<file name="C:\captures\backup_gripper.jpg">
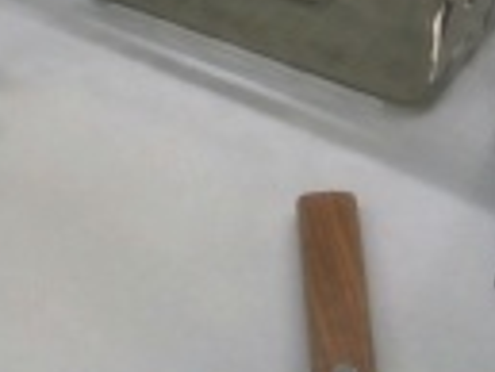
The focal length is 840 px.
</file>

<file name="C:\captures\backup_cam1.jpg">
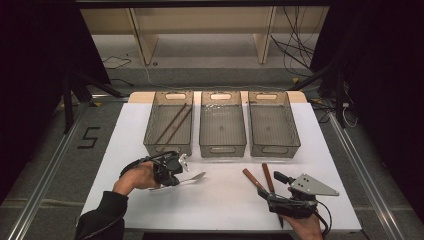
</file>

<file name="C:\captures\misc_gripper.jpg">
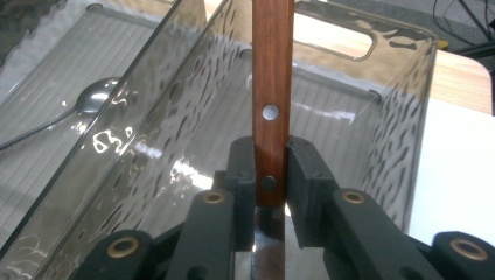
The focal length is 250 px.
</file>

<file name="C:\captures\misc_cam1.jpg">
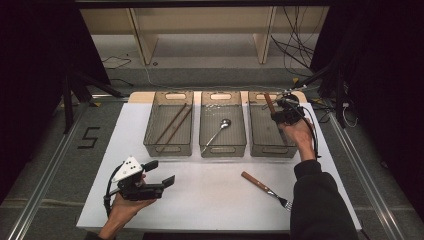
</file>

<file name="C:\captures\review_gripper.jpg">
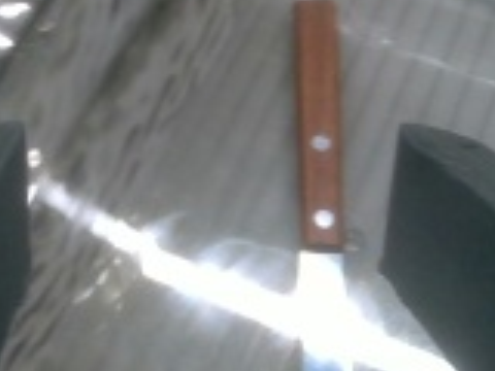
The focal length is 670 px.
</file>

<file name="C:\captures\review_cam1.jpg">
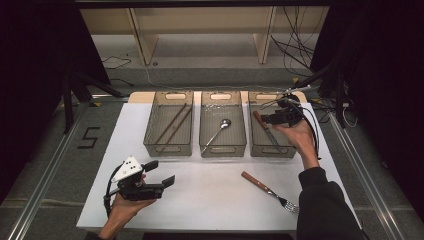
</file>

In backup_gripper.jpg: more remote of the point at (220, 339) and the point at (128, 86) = point at (128, 86)
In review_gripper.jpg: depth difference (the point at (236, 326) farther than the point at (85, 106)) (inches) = 2.3
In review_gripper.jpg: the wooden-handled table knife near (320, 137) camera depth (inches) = 9.3
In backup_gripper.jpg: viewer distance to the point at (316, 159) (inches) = 10.4
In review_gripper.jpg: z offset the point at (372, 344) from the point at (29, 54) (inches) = 1.8
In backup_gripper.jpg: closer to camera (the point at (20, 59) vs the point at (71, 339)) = point at (71, 339)
